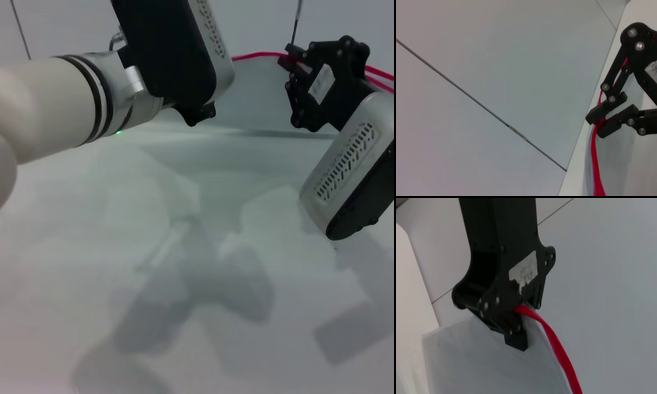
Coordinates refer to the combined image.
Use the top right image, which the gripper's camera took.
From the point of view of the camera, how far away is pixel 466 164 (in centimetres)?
37.6

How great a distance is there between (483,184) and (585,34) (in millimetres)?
412

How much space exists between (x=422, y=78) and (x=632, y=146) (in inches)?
14.05

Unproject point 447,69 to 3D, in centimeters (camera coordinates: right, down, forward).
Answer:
(-11.4, -4.4, 37.2)

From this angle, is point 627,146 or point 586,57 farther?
point 586,57

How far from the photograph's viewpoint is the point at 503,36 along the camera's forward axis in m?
0.44

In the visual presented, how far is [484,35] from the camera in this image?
419 millimetres

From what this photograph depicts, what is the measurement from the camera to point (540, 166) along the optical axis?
18.47 inches

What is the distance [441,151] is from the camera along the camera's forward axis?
356 millimetres

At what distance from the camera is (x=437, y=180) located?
0.35 meters

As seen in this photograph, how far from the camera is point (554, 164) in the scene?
493mm

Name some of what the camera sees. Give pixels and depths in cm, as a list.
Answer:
- zipper (594, 164): 46.6 cm

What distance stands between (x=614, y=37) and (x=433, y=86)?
1.709 feet

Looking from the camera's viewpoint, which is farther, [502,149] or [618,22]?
[618,22]

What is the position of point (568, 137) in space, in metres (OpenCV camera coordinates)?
(0.094, 0.082, 0.524)

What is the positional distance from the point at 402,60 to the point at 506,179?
0.24 meters

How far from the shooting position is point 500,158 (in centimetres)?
41.6

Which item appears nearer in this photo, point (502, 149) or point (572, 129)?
point (502, 149)
